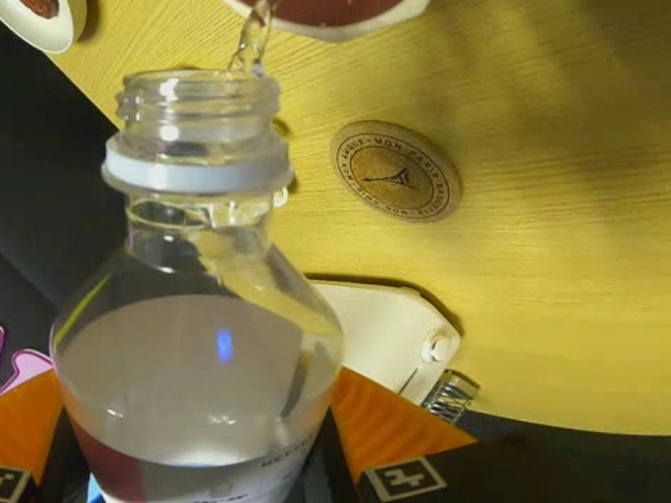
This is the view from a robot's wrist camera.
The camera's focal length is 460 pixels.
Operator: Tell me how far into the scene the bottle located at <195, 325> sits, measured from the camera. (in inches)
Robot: About 3.2 in from the camera.
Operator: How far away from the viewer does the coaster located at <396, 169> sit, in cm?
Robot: Roughly 32.7 cm from the viewpoint.
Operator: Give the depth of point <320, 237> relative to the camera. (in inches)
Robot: 20.9 in or so.
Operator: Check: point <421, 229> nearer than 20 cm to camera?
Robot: No.
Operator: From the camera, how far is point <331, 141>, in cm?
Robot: About 34.5 cm.
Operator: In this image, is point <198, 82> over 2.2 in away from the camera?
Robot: Yes.
